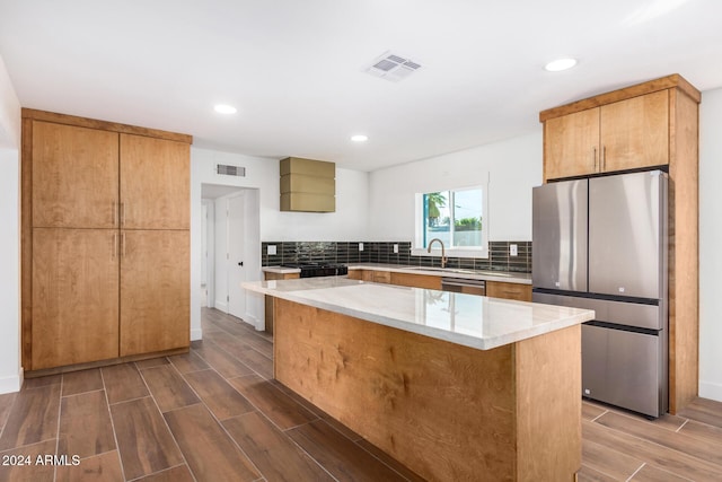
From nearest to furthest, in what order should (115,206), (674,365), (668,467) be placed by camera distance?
(668,467) → (674,365) → (115,206)

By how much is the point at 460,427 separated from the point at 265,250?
13.4 feet

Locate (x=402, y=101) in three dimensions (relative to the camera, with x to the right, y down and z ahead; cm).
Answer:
(34, -114, 324)

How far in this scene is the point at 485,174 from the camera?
15.5ft

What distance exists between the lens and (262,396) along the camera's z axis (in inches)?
121

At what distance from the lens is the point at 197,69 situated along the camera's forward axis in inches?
104

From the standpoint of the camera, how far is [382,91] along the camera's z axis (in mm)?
3041

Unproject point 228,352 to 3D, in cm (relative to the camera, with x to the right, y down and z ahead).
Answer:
(-144, 121, 429)

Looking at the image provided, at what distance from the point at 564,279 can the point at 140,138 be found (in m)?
4.17

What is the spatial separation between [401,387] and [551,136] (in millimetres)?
2533

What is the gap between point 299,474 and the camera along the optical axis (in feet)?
6.74

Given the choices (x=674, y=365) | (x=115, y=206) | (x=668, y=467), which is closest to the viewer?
(x=668, y=467)

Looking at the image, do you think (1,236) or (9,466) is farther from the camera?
(1,236)

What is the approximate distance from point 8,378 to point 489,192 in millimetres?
4886

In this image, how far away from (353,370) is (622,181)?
229 cm

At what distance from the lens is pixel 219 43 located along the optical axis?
2301 millimetres

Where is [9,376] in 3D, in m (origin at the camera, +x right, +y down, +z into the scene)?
(-2.82, 1.09, 3.18)

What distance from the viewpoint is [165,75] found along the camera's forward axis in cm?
273

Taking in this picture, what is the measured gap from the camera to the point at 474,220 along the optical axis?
16.2ft

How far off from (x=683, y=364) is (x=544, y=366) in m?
1.96

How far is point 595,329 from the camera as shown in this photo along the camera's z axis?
2.96m

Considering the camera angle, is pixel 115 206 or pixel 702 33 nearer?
pixel 702 33

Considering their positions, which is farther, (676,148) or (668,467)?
(676,148)
